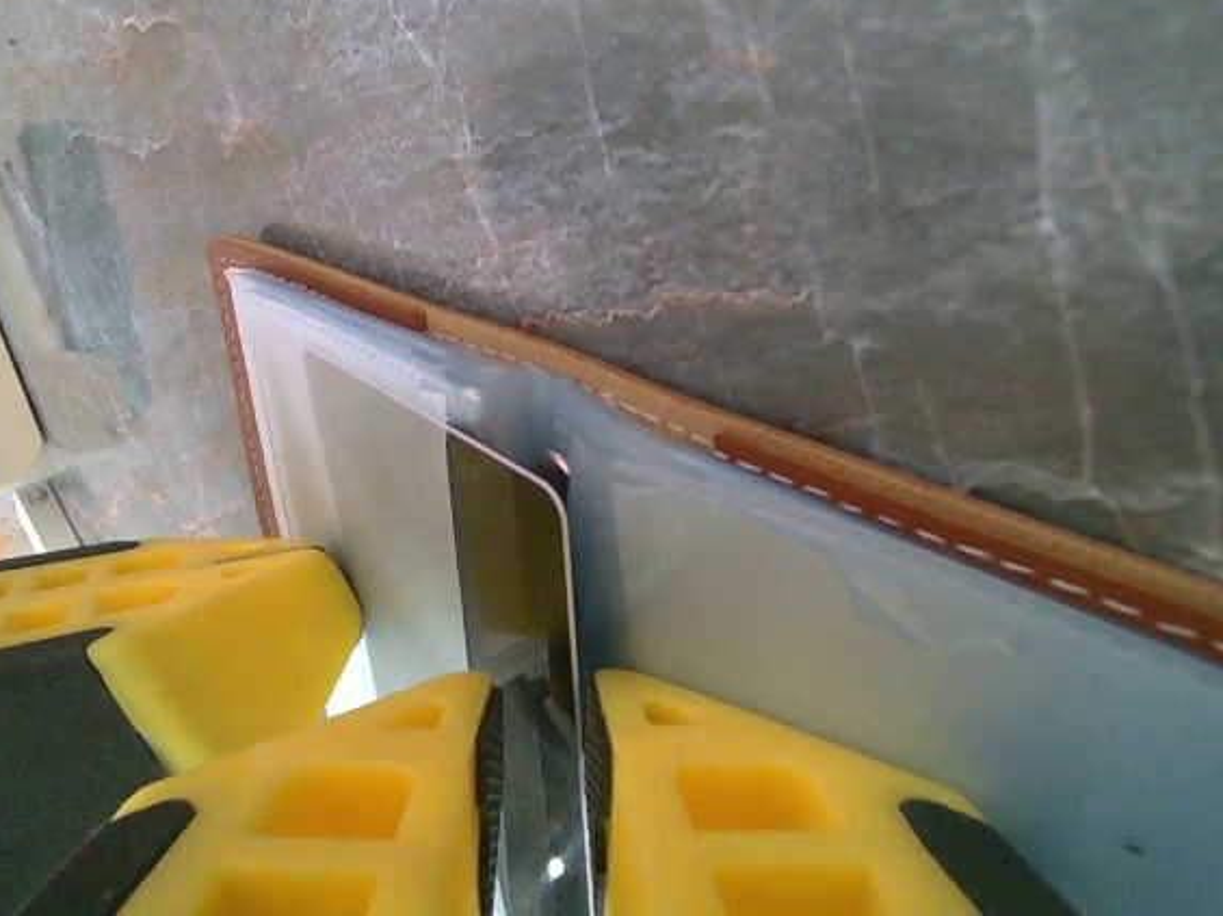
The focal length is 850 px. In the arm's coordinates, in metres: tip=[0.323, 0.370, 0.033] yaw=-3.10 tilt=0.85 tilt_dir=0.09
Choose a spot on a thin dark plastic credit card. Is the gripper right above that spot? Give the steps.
Thin dark plastic credit card: at (501, 548)
Going straight down, the gripper lands at: (564, 693)
Gap right in the picture ≈ -0.010 m
Gap up in the picture ≈ 0.014 m
Picture right, in the arm's axes = (cos(yaw), sin(yaw)) = (cos(-3.10), sin(-3.10)) = (-0.999, -0.042)
Picture up, in the arm's axes = (-sin(yaw), cos(yaw)) = (0.042, -0.999)
Move = gap right × picture right + gap up × picture up = -0.010 × (-0.999, -0.042) + 0.014 × (0.042, -0.999) = (0.011, -0.014) m
Target = tip + move = (0.323, 0.370) + (0.011, -0.014) = (0.334, 0.356) m
Length of the move = √(0.011² + (-0.014)²) = 0.018 m
Lined up (within 0.02 m)? 0.018 < 0.02, so yes
